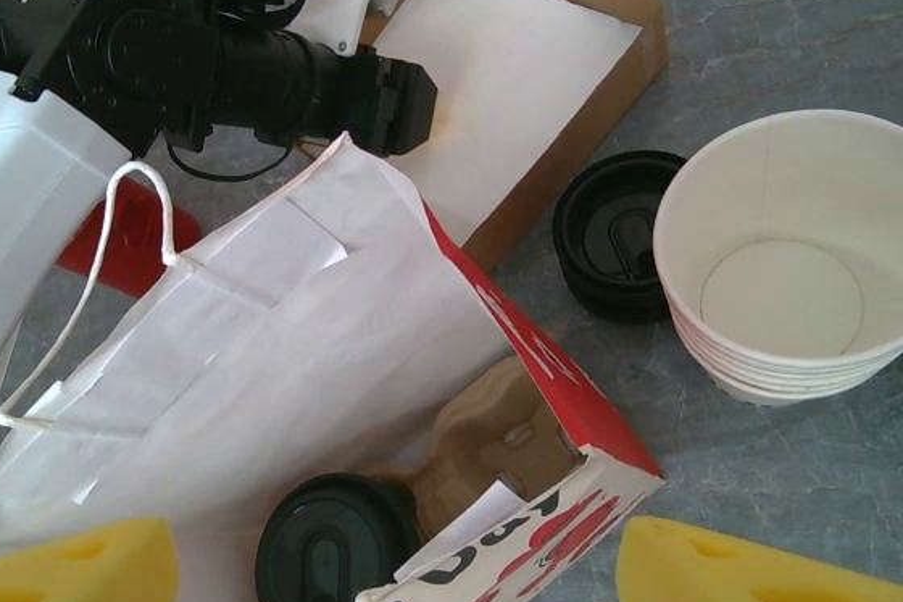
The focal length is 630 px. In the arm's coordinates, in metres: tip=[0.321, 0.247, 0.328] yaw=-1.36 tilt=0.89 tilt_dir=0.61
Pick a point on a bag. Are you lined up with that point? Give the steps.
Bag: pixel (299, 349)
Going straight down, the gripper lands at: (528, 541)
Gap right in the picture ≈ -0.105 m
Gap up in the picture ≈ 0.075 m
Picture right, in the arm's axes = (cos(yaw), sin(yaw)) = (cos(-1.36), sin(-1.36)) = (0.209, -0.978)
Picture up, in the arm's axes = (-sin(yaw), cos(yaw)) = (0.978, 0.209)
Move = gap right × picture right + gap up × picture up = -0.105 × (0.209, -0.978) + 0.075 × (0.978, 0.209) = (0.051, 0.118) m
Goal = tip + move = (0.321, 0.247) + (0.051, 0.118) = (0.372, 0.365) m
Distance to move = √(0.051² + 0.118²) = 0.129 m
Lined up (within 0.02 m)? 0.129 ≥ 0.02, so no
